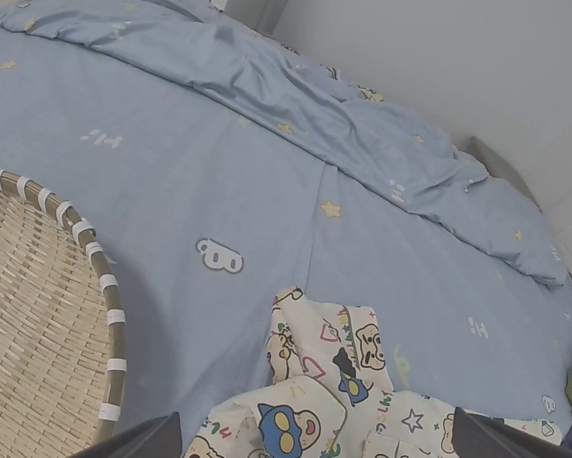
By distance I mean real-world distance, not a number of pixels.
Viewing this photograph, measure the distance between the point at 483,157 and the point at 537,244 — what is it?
0.723 meters

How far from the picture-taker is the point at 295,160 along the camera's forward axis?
1.584 ft

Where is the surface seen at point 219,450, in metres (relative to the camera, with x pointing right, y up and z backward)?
(-0.053, -0.161, -0.182)

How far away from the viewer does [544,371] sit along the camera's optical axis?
409 millimetres

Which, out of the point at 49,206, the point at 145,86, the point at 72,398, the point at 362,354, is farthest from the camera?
the point at 145,86

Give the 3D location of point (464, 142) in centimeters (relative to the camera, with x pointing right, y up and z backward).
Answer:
(94.2, 48.8, -142.1)

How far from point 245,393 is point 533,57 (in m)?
1.731

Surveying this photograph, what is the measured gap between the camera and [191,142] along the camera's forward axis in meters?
0.410

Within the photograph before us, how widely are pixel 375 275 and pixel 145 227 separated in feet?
0.935

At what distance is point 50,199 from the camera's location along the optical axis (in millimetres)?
191

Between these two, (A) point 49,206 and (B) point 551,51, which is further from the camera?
(B) point 551,51

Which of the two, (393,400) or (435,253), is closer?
(393,400)

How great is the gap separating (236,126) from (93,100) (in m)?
0.225

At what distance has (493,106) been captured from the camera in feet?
4.126

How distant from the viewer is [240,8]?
0.960 meters

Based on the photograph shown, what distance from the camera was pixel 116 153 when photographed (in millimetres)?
343

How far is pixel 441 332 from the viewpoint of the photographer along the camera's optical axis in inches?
14.36

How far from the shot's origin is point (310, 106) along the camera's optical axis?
52.9 centimetres

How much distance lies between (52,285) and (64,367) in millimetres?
65

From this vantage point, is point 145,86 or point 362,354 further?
point 145,86

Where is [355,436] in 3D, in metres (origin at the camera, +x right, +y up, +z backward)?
(0.057, -0.176, -0.212)

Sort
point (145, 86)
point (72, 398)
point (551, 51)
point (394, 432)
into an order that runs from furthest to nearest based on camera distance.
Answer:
point (551, 51) → point (145, 86) → point (394, 432) → point (72, 398)

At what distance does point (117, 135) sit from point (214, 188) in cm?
15.2
